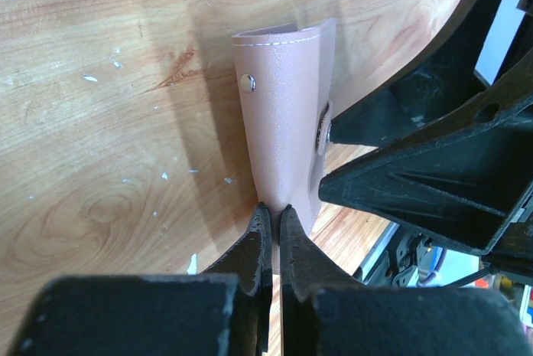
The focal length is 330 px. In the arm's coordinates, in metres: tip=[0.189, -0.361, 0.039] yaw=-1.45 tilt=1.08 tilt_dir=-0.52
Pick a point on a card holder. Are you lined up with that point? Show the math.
Card holder: pixel (283, 103)
Where the gripper would land if it went straight down: (233, 205)
Gap right in the image ≈ -0.016 m (as if seen from straight overhead; perspective puts the point's pixel right of the landing spot)
Gap up in the image ≈ 0.047 m
Image right, in the arm's axes = (cos(yaw), sin(yaw)) = (cos(-1.45), sin(-1.45)) = (0.121, -0.993)
Image up, in the arm's axes = (-sin(yaw), cos(yaw)) = (0.993, 0.121)
Move = gap right · image right + gap up · image up = -0.016 · (0.121, -0.993) + 0.047 · (0.993, 0.121) = (0.045, 0.022) m
New position = tip + move = (0.189, -0.361) + (0.045, 0.022) = (0.234, -0.339) m
Distance to move = √(0.045² + 0.022²) = 0.050 m
Lined up (within 0.02 m)? 0.050 ≥ 0.02, so no
